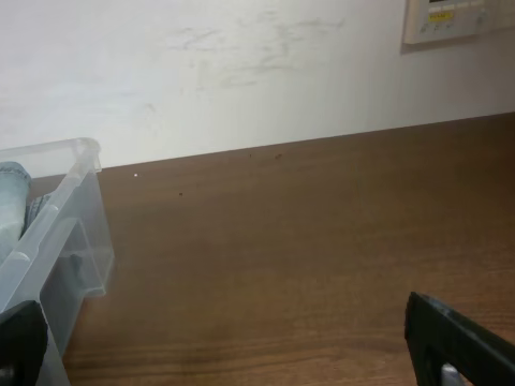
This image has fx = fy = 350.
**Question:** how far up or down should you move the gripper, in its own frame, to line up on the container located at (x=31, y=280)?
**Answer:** 2.1 in down

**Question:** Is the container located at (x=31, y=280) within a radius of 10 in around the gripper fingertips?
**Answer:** yep

